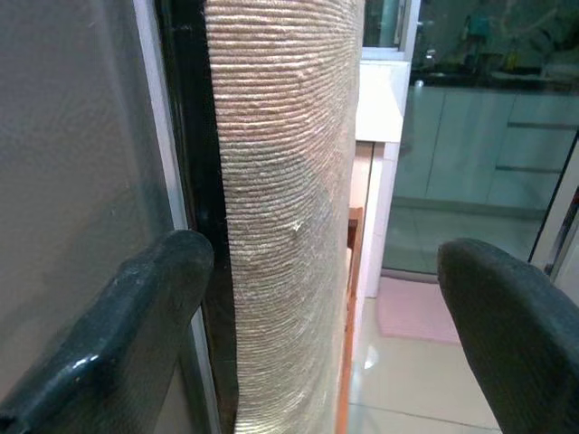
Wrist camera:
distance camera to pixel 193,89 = 8.4 centimetres.
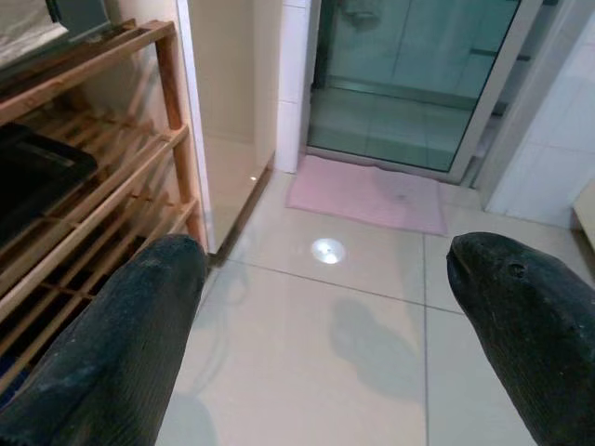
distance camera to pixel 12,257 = 46.1 centimetres.
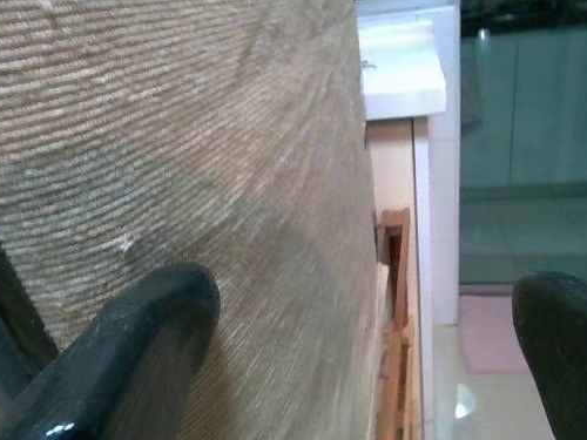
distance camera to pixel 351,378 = 26.5 centimetres.
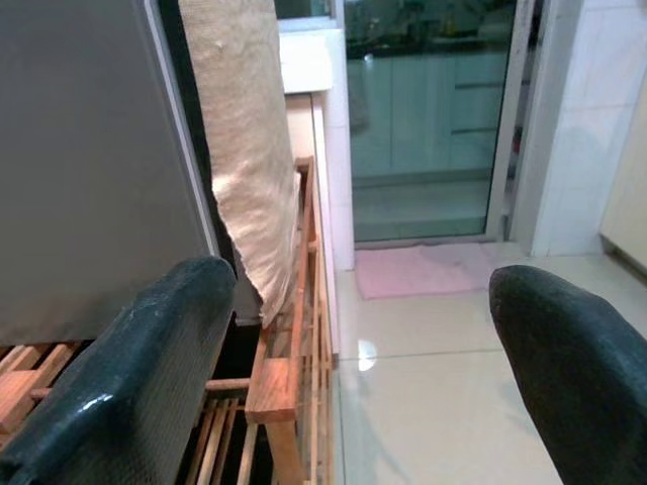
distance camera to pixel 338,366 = 113.8 centimetres.
